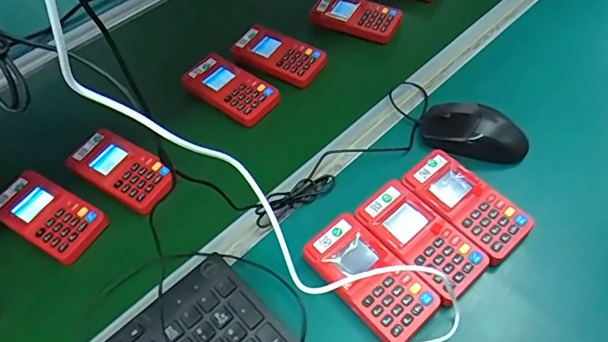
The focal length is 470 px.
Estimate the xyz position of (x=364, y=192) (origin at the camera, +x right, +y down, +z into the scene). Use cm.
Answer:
(6.3, 2.2, 49.9)

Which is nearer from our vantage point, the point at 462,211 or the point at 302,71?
the point at 462,211

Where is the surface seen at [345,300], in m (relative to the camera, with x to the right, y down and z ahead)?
(0.036, 0.114, 0.418)

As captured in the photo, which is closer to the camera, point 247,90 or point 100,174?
point 100,174

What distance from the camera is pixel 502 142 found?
0.488m

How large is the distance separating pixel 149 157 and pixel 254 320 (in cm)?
23.0

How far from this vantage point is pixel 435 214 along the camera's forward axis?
1.481ft

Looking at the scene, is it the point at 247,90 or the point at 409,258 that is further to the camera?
the point at 247,90

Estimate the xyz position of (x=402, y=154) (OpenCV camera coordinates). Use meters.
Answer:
(0.106, -0.018, 0.511)

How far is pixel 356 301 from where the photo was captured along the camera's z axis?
1.349 ft

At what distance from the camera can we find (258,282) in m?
0.443

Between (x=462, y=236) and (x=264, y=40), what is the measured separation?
14.17 inches

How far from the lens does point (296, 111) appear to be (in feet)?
3.107

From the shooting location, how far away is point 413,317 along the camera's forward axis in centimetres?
40.3

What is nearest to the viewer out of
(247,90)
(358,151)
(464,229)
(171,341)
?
(171,341)

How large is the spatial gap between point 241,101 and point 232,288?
0.241 m

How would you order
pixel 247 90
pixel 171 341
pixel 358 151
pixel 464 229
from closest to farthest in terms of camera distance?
pixel 171 341 → pixel 464 229 → pixel 358 151 → pixel 247 90

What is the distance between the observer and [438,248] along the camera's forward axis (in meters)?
0.434

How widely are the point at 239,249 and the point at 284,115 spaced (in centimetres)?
52.6

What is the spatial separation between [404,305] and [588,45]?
2.266 ft

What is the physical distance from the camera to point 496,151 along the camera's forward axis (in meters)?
0.488

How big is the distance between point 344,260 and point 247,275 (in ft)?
0.302

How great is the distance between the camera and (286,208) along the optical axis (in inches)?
19.01
